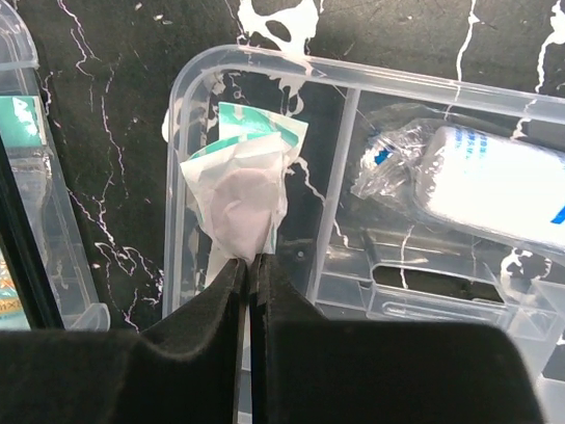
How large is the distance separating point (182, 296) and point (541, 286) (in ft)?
0.512

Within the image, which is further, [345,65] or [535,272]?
[535,272]

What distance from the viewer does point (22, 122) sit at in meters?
0.154

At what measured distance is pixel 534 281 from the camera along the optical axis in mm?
171

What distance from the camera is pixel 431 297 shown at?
0.173 metres

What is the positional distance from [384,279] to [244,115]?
9.1 cm

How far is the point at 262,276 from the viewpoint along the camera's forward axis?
0.383 feet

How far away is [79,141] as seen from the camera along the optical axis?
164mm

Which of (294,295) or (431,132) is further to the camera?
(431,132)

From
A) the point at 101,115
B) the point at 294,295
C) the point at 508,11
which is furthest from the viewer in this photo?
the point at 101,115

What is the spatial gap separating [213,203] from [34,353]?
0.337ft

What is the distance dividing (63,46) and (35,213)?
67mm

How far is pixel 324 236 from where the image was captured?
0.561ft

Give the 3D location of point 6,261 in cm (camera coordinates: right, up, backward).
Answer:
(-7.1, -1.3, -10.2)

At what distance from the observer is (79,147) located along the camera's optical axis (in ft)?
0.541

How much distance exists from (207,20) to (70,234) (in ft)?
0.353

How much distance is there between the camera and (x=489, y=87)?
144 mm

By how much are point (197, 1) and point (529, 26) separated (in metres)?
0.112

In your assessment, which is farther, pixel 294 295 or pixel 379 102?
pixel 379 102

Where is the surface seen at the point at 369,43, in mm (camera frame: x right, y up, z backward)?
(30, 58, -142)

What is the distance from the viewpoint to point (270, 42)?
144 millimetres

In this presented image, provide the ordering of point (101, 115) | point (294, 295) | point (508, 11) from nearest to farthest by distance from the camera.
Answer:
point (294, 295)
point (508, 11)
point (101, 115)

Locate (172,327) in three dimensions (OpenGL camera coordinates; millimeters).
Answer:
(-21, -22, -78)
